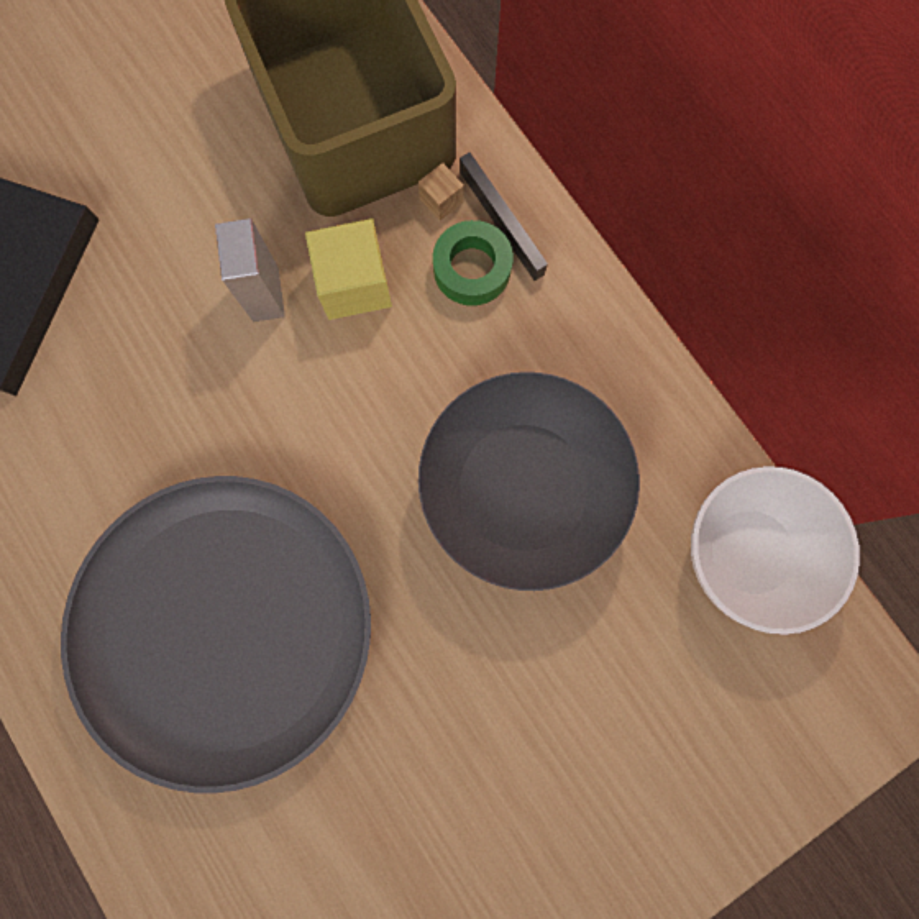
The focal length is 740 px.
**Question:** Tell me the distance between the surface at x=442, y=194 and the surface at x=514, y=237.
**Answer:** Approx. 59 millimeters

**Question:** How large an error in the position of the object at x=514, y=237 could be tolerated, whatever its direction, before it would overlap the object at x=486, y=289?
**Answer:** Approx. 5 millimeters

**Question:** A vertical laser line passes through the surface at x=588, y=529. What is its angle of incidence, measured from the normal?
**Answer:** Approx. 36 deg

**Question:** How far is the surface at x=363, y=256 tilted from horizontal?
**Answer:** Approx. 0 deg

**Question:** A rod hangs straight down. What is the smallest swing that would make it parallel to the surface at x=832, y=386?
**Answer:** Approx. 0 deg

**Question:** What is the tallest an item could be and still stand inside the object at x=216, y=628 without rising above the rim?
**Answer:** Approx. 16 millimeters

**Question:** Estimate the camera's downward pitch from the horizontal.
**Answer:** Approx. 80 deg

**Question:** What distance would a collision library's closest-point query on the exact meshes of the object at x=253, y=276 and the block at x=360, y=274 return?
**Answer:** Approx. 28 millimeters

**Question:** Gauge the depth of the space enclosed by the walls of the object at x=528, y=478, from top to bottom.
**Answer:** Approx. 36 millimeters

